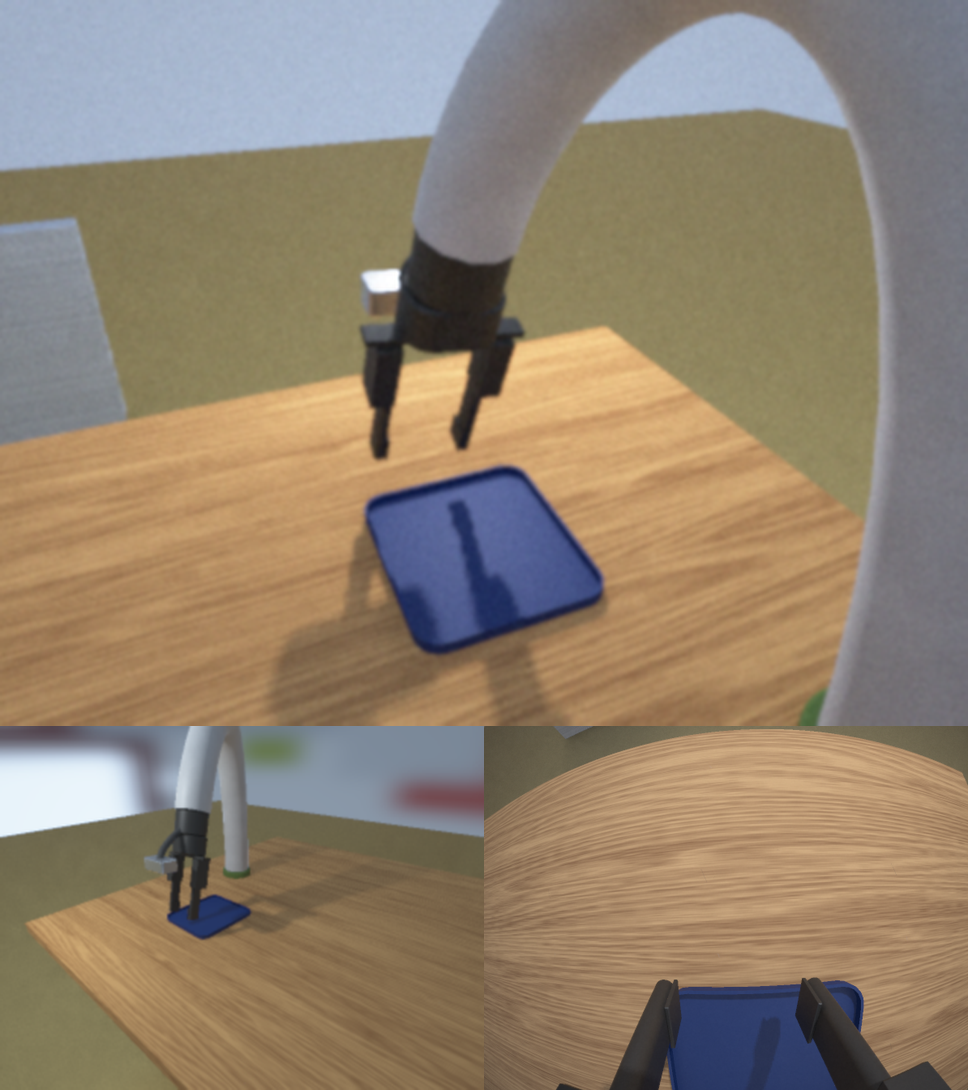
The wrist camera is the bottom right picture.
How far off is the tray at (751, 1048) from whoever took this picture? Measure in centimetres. 14.5
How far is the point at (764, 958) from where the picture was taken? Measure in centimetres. 15.3
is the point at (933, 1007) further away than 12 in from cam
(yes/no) no
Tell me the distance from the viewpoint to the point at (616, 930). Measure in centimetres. 16.3
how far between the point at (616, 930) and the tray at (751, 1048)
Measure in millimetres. 136
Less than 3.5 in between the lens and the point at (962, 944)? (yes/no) no
